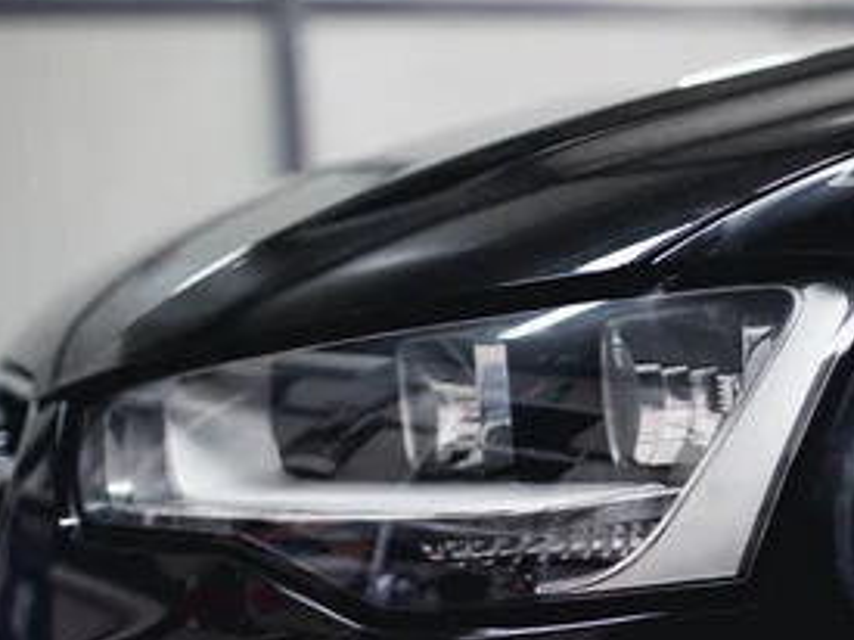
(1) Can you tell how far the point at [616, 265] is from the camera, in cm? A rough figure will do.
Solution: 183 centimeters
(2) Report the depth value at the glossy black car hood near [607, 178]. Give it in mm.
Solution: 1948 millimeters
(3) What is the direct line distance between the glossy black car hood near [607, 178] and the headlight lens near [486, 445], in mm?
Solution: 226 millimeters
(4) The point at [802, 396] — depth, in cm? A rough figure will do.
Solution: 177 centimeters
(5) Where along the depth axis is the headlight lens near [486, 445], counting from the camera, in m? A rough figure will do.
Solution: 1.87 meters
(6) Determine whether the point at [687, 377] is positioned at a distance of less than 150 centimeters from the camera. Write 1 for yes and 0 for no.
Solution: 0
